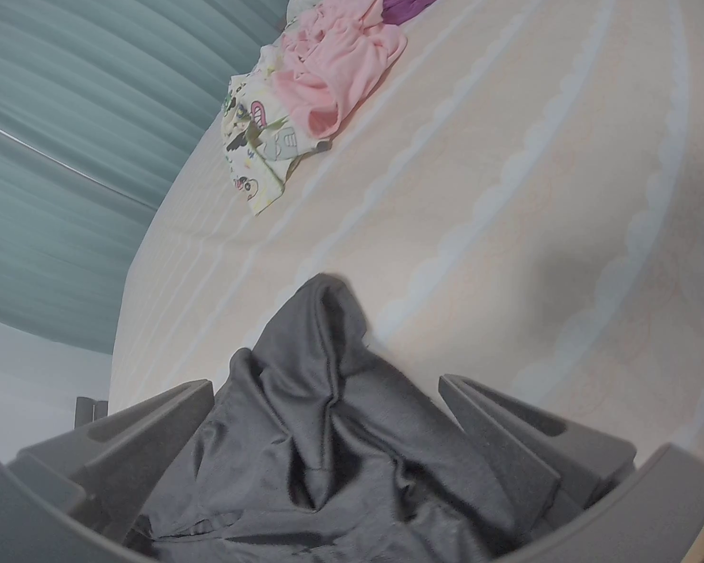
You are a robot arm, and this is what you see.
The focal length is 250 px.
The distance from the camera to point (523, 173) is 5 in.
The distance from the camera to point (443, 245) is 5 in.
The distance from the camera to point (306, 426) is 5 in.
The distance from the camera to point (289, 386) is 6 in.
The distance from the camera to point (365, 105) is 9 in.
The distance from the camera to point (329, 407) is 5 in.
